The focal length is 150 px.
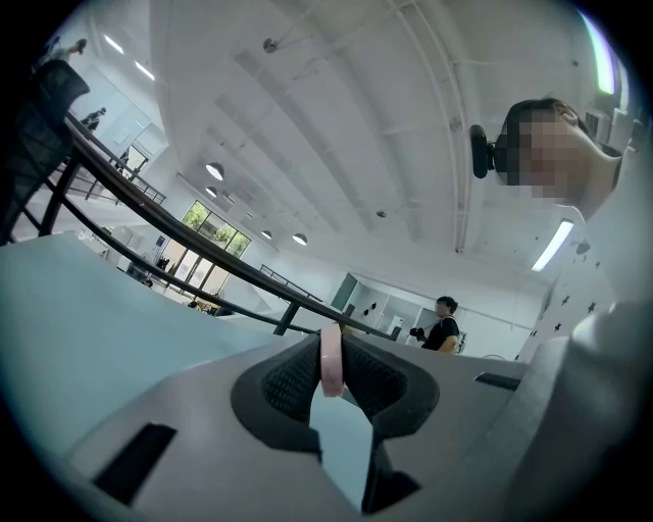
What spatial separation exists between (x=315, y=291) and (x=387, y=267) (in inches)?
103.16

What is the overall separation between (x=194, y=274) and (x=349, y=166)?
8.014 meters

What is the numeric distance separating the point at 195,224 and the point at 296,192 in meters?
5.162

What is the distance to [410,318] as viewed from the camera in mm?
4722

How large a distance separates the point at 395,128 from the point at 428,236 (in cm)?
274.3

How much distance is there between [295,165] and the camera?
3859 millimetres

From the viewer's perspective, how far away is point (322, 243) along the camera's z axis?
633.3cm

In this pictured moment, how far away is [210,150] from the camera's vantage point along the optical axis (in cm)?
405.1

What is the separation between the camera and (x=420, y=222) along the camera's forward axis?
11.061 ft

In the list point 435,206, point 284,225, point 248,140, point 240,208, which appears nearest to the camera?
point 435,206

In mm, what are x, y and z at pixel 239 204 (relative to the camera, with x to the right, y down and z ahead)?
(-3735, -2361, 5778)

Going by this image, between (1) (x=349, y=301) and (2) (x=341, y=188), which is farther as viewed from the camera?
(1) (x=349, y=301)

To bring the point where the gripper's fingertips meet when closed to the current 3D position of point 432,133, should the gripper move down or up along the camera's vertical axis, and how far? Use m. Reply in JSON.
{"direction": "up", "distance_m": 1.861}

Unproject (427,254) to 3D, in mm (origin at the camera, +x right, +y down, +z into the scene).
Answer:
(2589, -159, 3657)

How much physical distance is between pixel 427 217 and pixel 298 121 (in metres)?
3.436

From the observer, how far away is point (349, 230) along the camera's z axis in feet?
18.867

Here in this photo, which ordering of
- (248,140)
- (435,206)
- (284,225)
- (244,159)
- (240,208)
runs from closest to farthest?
(435,206)
(248,140)
(244,159)
(240,208)
(284,225)

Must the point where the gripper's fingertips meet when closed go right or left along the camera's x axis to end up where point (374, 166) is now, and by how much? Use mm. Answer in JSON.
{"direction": "right", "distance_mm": 932}

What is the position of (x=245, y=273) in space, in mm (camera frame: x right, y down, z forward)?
(-416, 67, 723)

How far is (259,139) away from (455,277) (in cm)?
594.1

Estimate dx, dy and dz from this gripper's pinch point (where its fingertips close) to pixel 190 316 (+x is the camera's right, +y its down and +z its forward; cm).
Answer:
(-53.1, 16.0, 34.3)

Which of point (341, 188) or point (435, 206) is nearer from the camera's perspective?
point (435, 206)

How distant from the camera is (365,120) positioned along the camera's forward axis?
181.4cm

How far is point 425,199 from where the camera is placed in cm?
272.0

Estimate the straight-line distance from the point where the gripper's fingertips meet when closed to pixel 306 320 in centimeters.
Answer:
365.5

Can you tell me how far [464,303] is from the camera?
2602 millimetres

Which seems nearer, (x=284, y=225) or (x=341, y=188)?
(x=341, y=188)
